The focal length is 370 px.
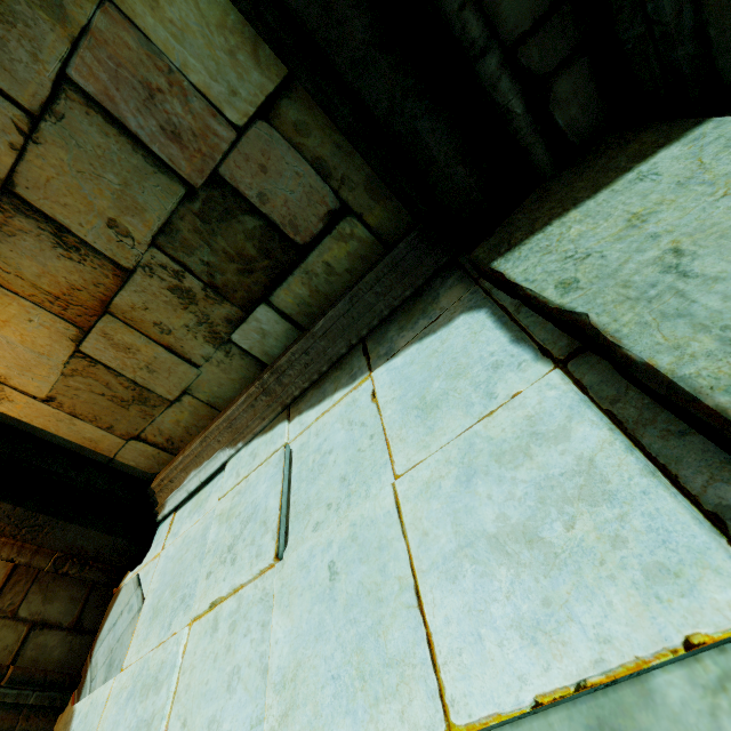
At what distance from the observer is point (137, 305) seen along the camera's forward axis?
2.49 m

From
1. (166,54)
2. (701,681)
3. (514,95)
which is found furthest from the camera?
(166,54)

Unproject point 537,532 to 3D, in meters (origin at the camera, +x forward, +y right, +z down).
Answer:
(1.05, 0.50, 0.48)

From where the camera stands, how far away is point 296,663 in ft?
4.57

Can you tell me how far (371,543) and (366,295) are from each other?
1577mm

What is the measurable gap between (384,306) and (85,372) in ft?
7.49

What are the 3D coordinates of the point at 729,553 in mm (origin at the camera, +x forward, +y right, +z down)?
(769, 765, 395)

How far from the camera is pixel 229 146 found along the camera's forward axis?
2051 millimetres

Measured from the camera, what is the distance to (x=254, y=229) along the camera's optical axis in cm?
231

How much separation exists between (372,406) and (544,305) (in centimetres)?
104

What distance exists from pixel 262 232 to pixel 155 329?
106 cm

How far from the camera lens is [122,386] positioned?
9.31 ft

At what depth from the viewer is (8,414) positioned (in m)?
2.85

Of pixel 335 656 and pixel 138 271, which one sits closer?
pixel 335 656

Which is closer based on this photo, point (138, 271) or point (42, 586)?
point (138, 271)

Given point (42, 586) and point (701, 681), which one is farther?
point (42, 586)

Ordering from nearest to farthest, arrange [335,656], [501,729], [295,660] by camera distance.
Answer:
[501,729] < [335,656] < [295,660]

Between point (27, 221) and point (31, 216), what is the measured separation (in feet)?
0.12

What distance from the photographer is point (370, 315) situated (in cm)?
248

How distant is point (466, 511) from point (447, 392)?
22.3 inches

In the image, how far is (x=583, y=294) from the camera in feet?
4.03

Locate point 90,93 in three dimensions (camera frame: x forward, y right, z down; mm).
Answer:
(1851, -1391, -1379)

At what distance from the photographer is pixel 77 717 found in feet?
7.77
